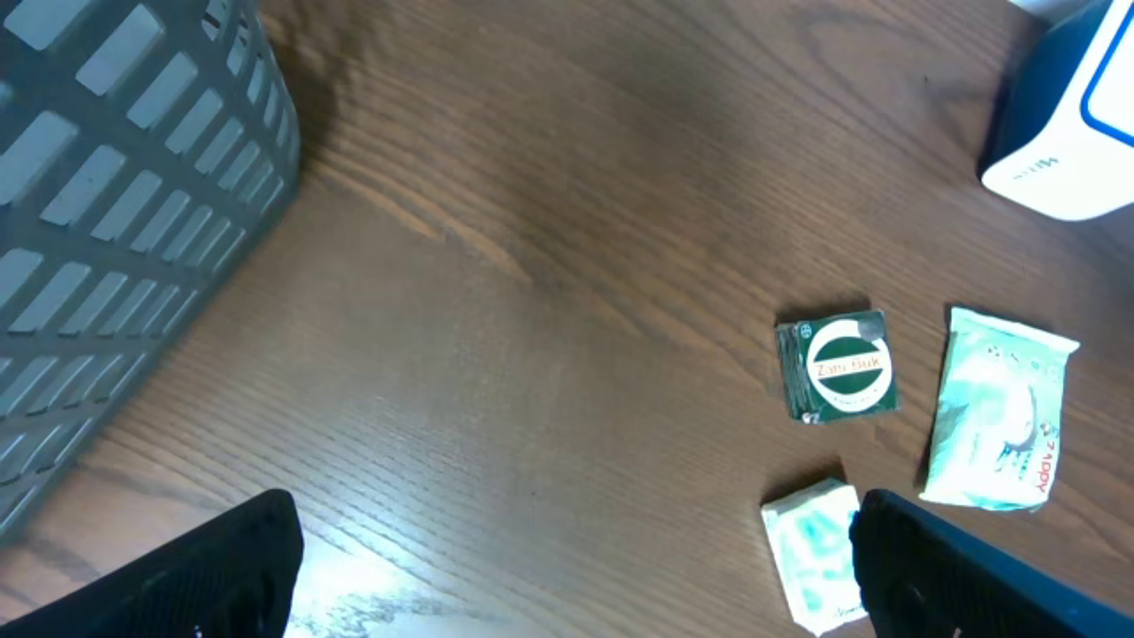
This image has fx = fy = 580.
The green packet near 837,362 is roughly 6.6 centimetres across.
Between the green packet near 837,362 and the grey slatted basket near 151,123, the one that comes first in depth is the grey slatted basket.
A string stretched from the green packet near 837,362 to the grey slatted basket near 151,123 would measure 34.7 centimetres.
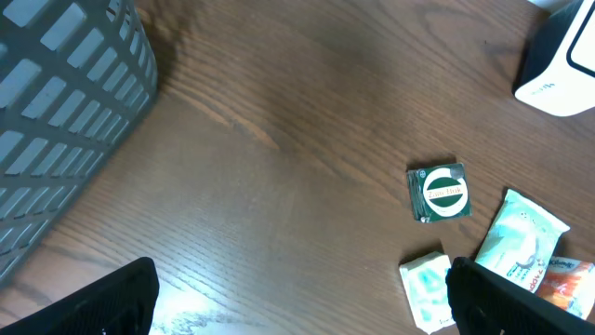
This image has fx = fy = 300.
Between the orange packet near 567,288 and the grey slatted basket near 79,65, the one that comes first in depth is the grey slatted basket.
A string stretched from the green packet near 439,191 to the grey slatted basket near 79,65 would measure 34.8 centimetres.
